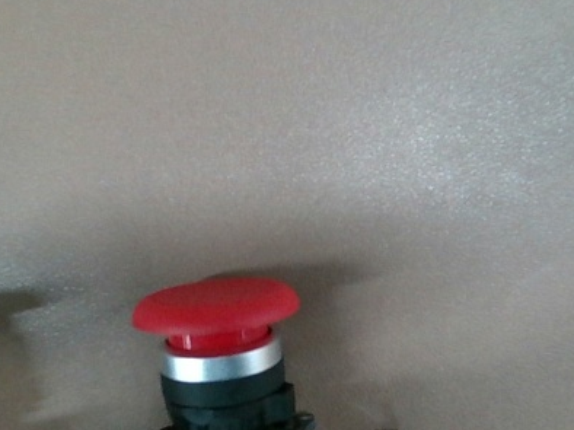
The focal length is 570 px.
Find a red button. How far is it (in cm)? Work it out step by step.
Pixel: (213, 317)
Endpoints: (134, 323), (296, 310)
Size in the image = √((296 - 134)² + (323 - 310)²) = 163 px
True size ≈ 3.9 cm
Distance from the camera = focal length · true size / size in the image = 570 · 3.9 / 163 = 13.6 cm
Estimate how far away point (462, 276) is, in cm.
15.4
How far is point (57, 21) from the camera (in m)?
0.15
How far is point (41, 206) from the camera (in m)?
0.16
